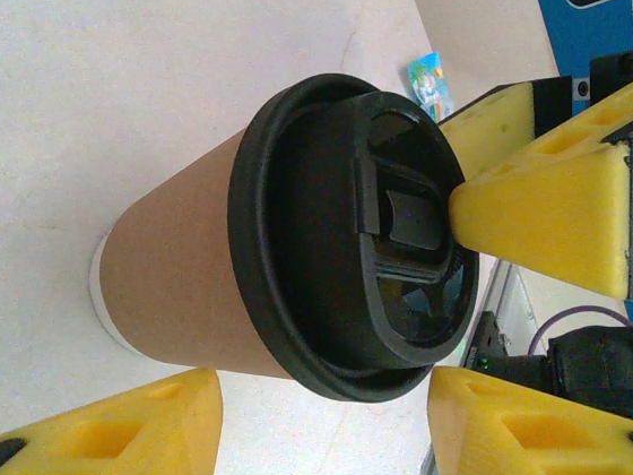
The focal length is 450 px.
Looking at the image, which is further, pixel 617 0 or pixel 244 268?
pixel 617 0

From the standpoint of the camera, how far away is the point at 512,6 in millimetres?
558

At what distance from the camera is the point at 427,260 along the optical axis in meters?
0.112

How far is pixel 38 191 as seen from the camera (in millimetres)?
149

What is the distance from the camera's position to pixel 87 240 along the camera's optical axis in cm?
15.9

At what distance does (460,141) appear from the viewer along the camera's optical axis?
161 mm

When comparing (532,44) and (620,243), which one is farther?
(532,44)

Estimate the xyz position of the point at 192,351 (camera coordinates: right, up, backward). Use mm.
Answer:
(-34, -31, -123)

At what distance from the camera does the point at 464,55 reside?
605 millimetres

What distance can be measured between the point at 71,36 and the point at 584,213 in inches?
7.26

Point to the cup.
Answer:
(204, 282)

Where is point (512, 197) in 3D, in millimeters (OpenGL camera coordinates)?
(45, 9, -100)

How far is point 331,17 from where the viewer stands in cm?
35.0

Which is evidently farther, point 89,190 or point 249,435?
point 249,435

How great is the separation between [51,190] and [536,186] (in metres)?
0.150

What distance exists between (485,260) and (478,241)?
476mm

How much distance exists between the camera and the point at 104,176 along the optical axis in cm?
16.9

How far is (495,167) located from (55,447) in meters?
0.105
